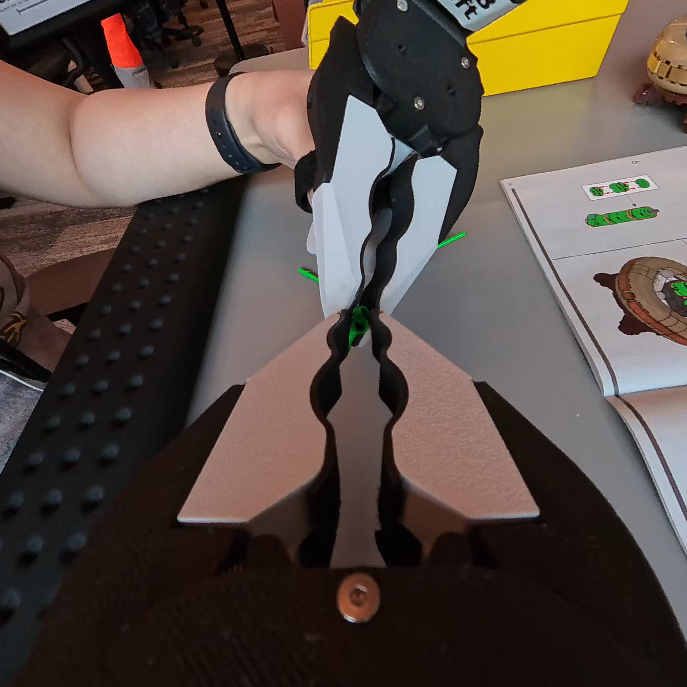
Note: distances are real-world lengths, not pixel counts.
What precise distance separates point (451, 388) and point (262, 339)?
0.180 m

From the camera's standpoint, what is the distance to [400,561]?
162 mm

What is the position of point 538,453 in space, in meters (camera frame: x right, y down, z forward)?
(0.041, 0.023, 0.073)

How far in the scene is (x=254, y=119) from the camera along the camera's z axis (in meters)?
0.232

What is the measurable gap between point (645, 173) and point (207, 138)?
0.333m

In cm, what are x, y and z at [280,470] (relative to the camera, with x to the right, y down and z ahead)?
(-1.2, 2.5, 7.3)

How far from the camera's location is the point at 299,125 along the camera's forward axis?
0.193 metres

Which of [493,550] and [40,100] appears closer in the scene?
[493,550]

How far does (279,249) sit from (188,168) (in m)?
0.098

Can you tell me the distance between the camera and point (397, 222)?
0.577 feet

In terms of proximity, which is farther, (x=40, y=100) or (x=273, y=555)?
(x=40, y=100)

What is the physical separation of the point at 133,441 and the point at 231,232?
0.189m

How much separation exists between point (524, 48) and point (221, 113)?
0.945 ft

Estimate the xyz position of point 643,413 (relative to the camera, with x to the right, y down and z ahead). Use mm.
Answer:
(146, 34, 168)

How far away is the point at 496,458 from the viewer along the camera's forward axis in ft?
0.239

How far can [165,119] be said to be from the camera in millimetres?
289

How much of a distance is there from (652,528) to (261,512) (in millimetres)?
176

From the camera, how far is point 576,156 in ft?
0.950

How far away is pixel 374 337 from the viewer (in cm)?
12.9

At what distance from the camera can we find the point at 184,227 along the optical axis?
30.7 cm
